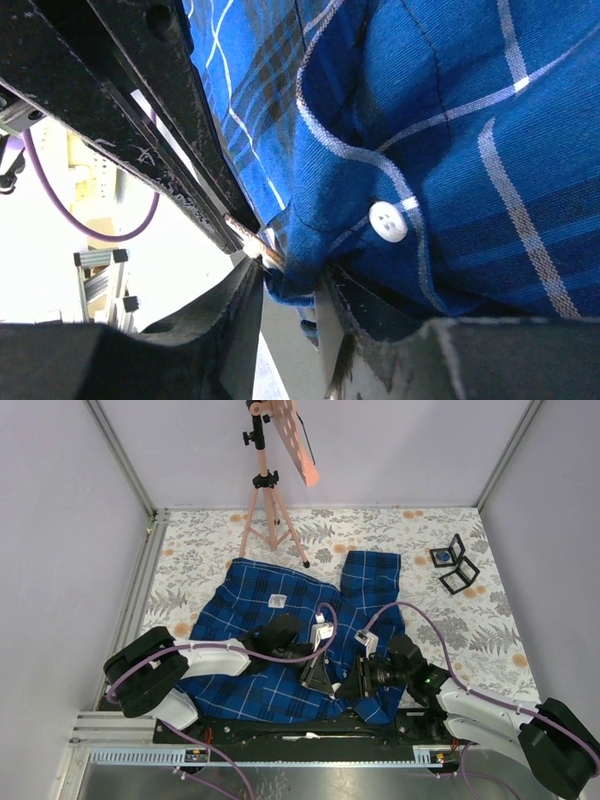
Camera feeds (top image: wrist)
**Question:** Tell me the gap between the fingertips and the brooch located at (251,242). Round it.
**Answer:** Looks like 2 cm.

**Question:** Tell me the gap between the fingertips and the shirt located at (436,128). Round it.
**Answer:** Looks like 8 cm.

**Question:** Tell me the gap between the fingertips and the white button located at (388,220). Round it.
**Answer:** Looks like 6 cm.

